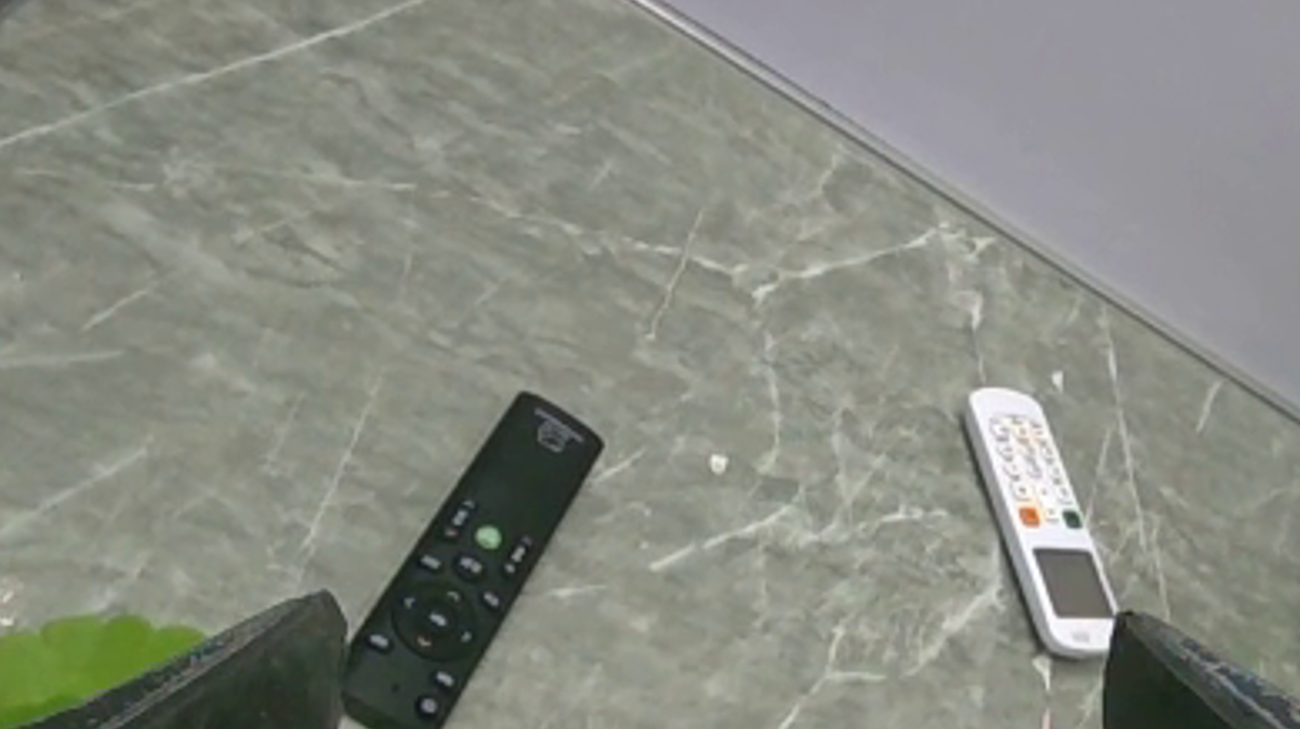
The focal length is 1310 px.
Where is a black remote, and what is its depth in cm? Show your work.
Position in the image: (419, 643)
Edges: (420, 543), (513, 597)
Span in pixels = sqrt((513 - 420)^2 + (597 - 543)^2) = 108 px
Physical span: about 3.7 cm
Depth = focal length * physical span / span in pixels = 1310 * 3.7 / 108 = 44.9 cm
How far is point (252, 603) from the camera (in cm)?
42.1
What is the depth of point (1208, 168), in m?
0.76
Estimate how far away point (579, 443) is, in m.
0.51
